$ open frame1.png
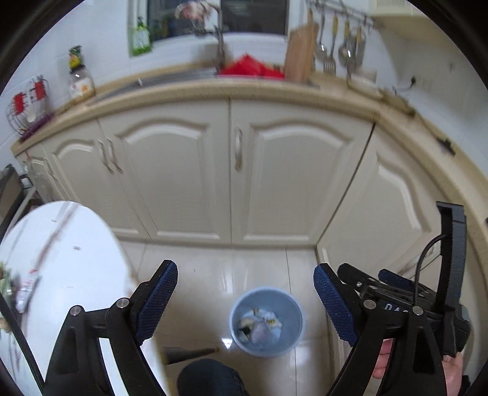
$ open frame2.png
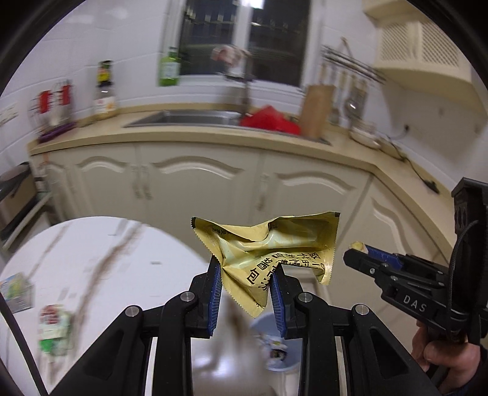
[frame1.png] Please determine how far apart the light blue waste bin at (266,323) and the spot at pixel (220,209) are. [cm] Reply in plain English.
The estimated distance from the spot at pixel (220,209) to the light blue waste bin at (266,323) is 47.9 cm.
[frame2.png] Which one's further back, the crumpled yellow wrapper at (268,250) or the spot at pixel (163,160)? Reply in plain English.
Between the crumpled yellow wrapper at (268,250) and the spot at pixel (163,160), the greater distance from the camera belongs to the spot at pixel (163,160).
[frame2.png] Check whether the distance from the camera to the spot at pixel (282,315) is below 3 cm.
no
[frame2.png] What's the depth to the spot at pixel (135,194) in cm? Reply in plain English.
The image puts the spot at pixel (135,194) at a depth of 70.6 cm.
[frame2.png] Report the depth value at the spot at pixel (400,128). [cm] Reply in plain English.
From the lens, the spot at pixel (400,128) is about 96.2 cm away.
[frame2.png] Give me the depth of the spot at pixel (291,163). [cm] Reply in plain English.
From where the picture was taken, the spot at pixel (291,163) is about 63.0 cm away.
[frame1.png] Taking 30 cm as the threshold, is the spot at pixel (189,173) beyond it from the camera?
yes
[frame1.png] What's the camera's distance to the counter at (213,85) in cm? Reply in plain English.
The z-distance from the camera to the counter at (213,85) is 39.0 cm.
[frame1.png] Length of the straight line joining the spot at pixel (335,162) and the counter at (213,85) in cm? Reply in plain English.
As the crow flies, the spot at pixel (335,162) to the counter at (213,85) is 41.6 cm.
